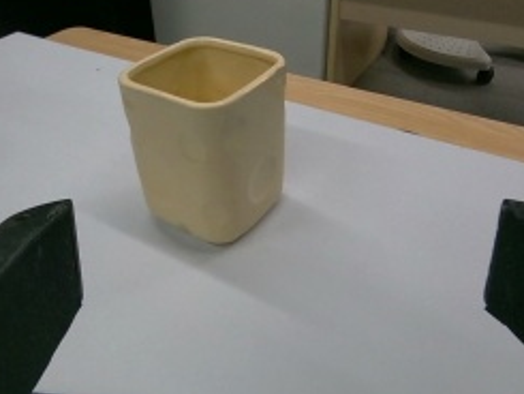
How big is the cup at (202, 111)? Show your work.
Actual span ~ 13.2 cm
Edge pixels: (199, 236), (204, 37)
Span in pixels = sqrt((204 - 199)**2 + (236 - 37)**2) = 199 px
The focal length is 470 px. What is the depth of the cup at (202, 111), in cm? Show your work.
Distance = focal length * actual span / span in pixels = 470 * 13.2 / 199 = 31.2 cm
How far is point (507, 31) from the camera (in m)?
1.226
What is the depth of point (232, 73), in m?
0.313
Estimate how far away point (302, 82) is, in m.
0.532
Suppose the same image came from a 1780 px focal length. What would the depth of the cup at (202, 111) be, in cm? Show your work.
Distance = focal length * actual span / span in pixels = 1780 * 13.2 / 199 = 118.1 cm
